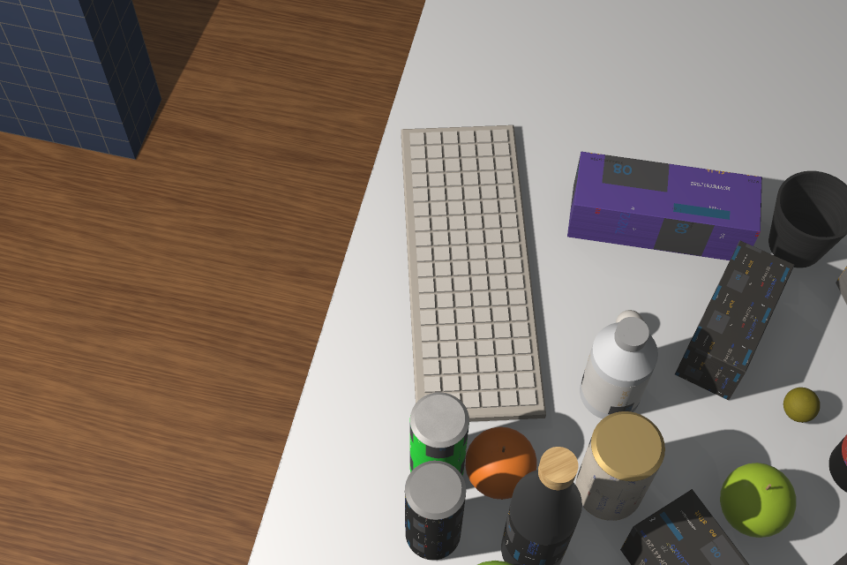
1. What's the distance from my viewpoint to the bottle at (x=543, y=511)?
About 0.96 metres.
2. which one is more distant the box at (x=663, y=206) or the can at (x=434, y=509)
The box.
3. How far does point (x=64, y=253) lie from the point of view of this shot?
About 2.03 metres.
